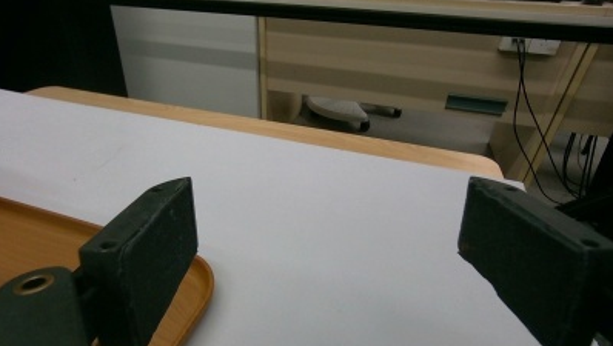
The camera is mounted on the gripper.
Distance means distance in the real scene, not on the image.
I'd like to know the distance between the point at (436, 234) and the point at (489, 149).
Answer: roughly 1.70 meters
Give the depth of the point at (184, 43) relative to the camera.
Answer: I'd estimate 1.47 meters.
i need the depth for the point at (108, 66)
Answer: Somewhere near 1.36 meters.
